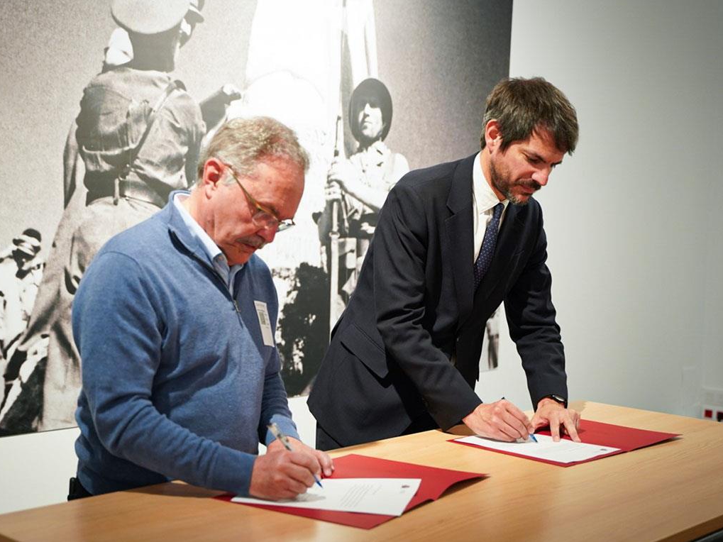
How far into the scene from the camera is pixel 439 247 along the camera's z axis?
243cm

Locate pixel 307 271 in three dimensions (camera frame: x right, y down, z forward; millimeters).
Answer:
(-224, 1, 3775)

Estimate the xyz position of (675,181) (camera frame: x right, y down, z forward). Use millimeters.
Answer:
(2190, -626, 6360)

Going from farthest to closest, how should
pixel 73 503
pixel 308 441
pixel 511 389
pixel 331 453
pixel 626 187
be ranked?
pixel 626 187, pixel 511 389, pixel 308 441, pixel 331 453, pixel 73 503

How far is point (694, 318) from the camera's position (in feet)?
21.8

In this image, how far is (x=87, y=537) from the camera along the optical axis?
1.43 meters

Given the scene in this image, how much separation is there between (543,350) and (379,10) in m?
1.95

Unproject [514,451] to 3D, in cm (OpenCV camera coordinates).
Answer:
(36, 43, 217)

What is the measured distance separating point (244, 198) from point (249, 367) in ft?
1.14

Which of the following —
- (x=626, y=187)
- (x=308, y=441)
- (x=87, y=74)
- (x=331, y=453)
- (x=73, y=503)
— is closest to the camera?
(x=73, y=503)

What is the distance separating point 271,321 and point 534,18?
3.48 meters

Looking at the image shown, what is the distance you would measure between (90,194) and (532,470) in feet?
5.67

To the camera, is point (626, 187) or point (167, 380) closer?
point (167, 380)

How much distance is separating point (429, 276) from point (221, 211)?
79 cm

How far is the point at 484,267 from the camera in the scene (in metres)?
2.52

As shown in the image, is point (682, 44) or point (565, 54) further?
point (682, 44)

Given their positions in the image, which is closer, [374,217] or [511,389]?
[374,217]

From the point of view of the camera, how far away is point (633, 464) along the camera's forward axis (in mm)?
2124

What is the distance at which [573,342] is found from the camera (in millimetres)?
5563

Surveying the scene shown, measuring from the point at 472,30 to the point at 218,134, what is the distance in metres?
2.94

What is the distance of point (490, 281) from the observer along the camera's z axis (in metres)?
2.53

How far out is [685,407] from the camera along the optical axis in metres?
6.64

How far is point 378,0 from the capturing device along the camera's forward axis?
4004 mm
